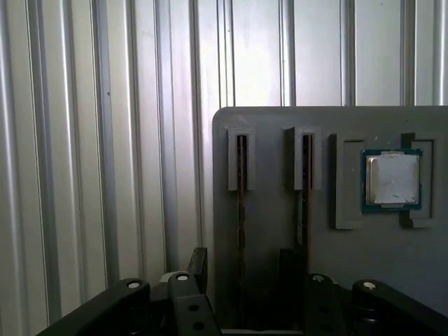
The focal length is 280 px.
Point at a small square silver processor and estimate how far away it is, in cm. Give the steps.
Pixel: (393, 171)
Edges: (392, 151), (392, 206)
Size in pixels = 206 - 151 = 55 px
Actual size ~ 3.2 cm
Distance = focal length * actual size / size in pixels = 280 * 3.2 / 55 = 16.3 cm
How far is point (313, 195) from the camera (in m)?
0.173
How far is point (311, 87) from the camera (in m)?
0.176
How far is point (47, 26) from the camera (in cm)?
17.3
